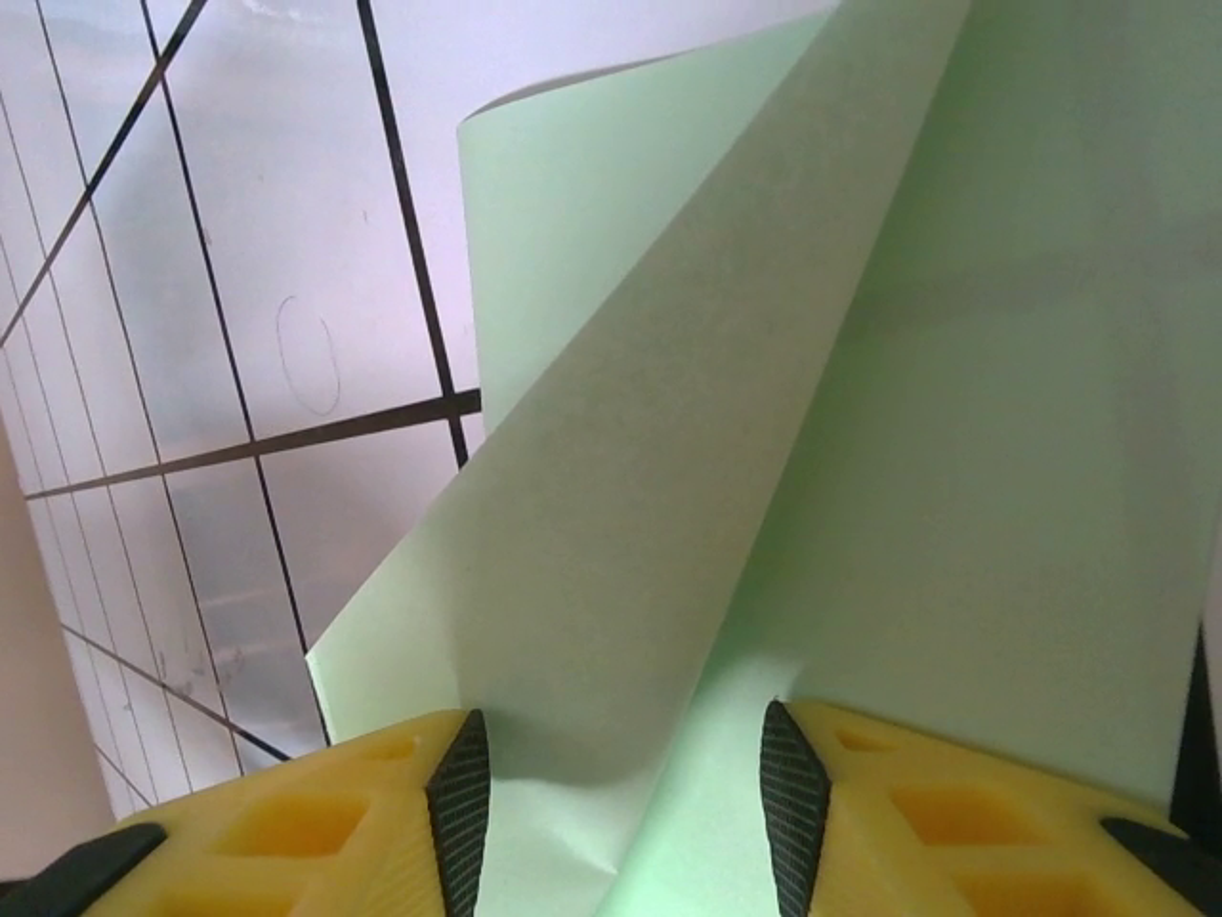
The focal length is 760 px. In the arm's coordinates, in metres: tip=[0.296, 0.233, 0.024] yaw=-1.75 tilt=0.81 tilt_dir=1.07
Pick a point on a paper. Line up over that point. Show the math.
Paper: at (764, 383)
Where the gripper would land: (670, 718)
Gap right in the picture ≈ 0.014 m
Gap up in the picture ≈ 0.045 m
Picture right, in the arm's axes = (cos(yaw), sin(yaw)) = (cos(-1.75), sin(-1.75)) = (-0.178, -0.984)
Picture up, in the arm's axes = (-sin(yaw), cos(yaw)) = (0.984, -0.178)
Move = gap right * picture right + gap up * picture up = 0.014 * (-0.178, -0.984) + 0.045 * (0.984, -0.178) = (0.042, -0.022) m
New position = tip + move = (0.296, 0.233) + (0.042, -0.022) = (0.338, 0.211) m
Distance to move = sqrt(0.042^2 + (-0.022)^2) = 0.047 m
Lined up before the move (within 0.02 m)? 0.047 >= 0.02, so no
